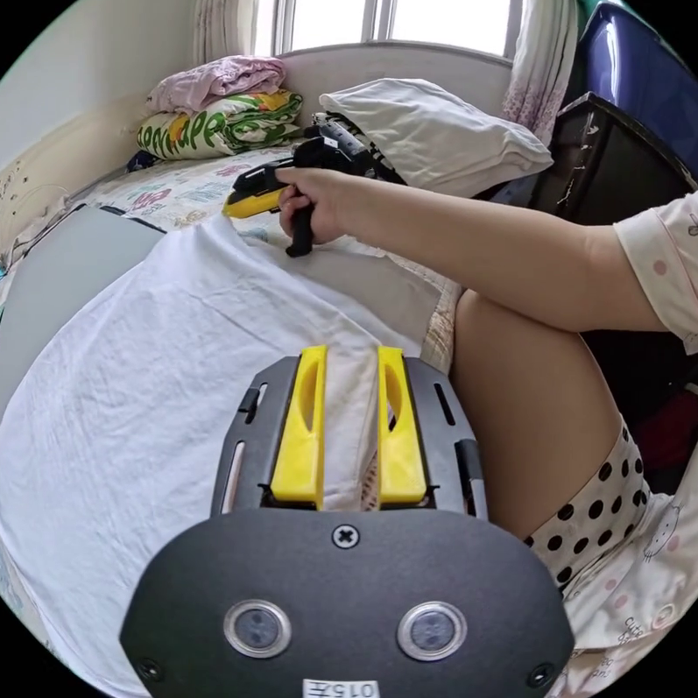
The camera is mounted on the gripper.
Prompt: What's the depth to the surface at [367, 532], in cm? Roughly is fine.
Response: 5 cm

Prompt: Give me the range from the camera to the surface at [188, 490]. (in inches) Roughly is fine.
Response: 7 in

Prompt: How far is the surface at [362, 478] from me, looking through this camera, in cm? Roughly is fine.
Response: 22 cm

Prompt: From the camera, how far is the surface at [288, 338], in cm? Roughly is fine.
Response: 27 cm

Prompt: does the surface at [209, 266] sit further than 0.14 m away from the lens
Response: yep

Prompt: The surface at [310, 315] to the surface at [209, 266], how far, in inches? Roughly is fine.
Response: 8 in

